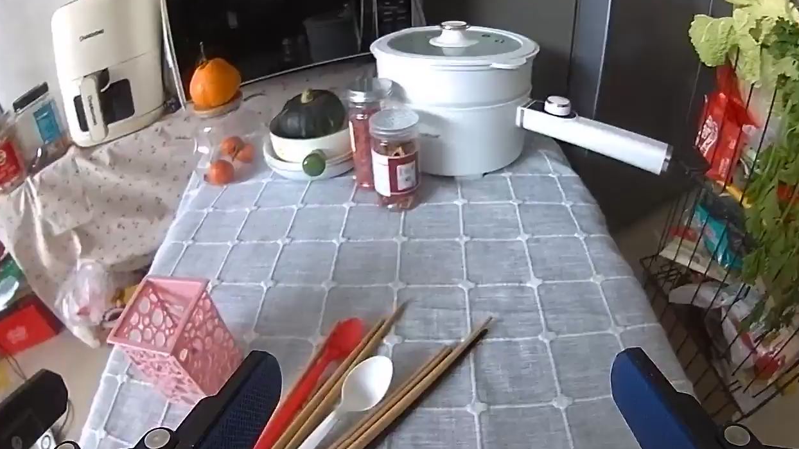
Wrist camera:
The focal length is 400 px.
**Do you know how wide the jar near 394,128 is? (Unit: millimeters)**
55 mm

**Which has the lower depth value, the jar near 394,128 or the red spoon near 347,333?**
The red spoon

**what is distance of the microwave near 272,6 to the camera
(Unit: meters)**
0.531 m

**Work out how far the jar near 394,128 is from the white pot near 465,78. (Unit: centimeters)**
10.6 cm

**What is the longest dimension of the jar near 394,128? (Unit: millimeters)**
125 mm

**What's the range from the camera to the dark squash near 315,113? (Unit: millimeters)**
520 mm

